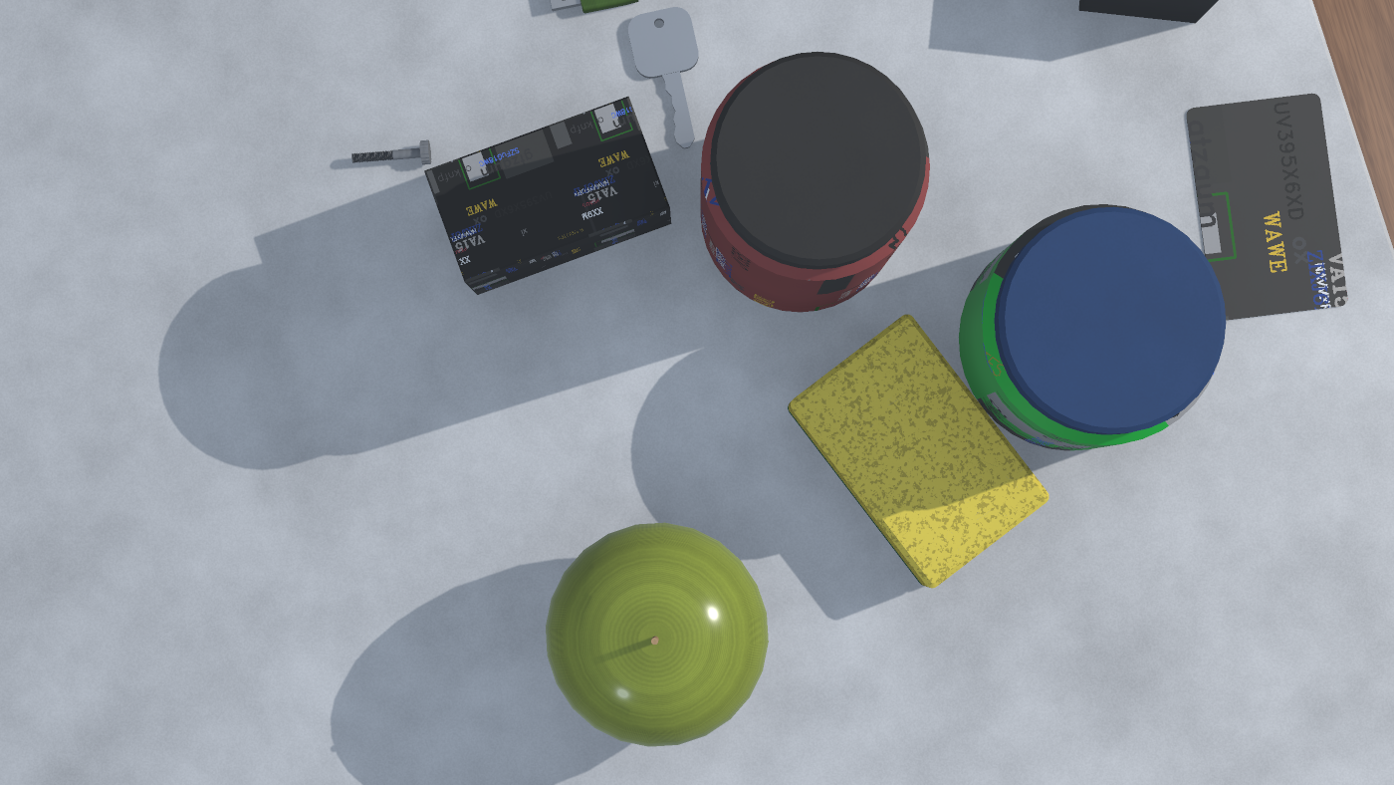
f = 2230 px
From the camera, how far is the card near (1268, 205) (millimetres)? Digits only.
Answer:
890
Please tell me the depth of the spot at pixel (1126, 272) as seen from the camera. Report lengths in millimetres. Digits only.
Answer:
790
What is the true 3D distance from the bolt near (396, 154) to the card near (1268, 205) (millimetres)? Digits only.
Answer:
347
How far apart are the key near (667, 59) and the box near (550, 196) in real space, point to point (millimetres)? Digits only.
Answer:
89
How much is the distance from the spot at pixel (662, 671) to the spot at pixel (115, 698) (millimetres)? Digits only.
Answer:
231
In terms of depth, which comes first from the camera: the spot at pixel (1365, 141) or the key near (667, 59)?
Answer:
key near (667, 59)
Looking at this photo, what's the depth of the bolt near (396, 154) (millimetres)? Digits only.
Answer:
885
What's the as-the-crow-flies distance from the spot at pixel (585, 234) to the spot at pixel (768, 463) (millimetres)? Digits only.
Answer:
121
